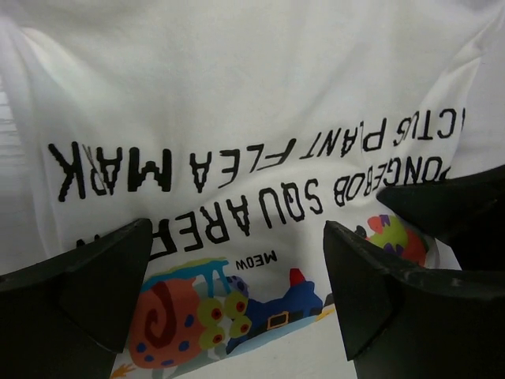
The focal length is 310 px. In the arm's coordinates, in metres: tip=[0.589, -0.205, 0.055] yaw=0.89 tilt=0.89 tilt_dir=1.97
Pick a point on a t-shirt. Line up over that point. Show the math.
T-shirt: at (239, 124)
Going straight down, the gripper lands at: (225, 223)
Gap right in the image ≈ 0.002 m
Gap up in the image ≈ 0.050 m
Image right, in the arm's axes = (cos(yaw), sin(yaw)) = (cos(0.89), sin(0.89)) = (0.629, 0.777)
Image up, in the arm's axes = (-sin(yaw), cos(yaw)) = (-0.777, 0.629)
Move = gap right * image right + gap up * image up = 0.002 * (0.629, 0.777) + 0.050 * (-0.777, 0.629) = (-0.038, 0.033) m
Target = tip + move = (0.589, -0.205) + (-0.038, 0.033) = (0.551, -0.172) m
Length of the move = sqrt((-0.038)^2 + 0.033^2) = 0.050 m
Lined up already (within 0.02 m)? 0.050 >= 0.02, so no
